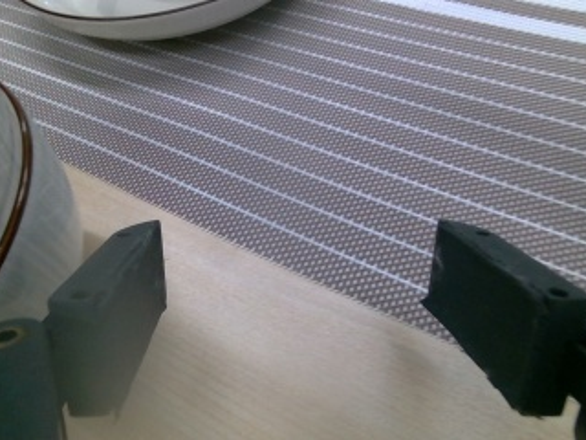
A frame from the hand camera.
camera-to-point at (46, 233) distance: 0.085 meters
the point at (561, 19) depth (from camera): 0.193 meters
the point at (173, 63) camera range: 0.192 meters
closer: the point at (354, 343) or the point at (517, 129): the point at (354, 343)
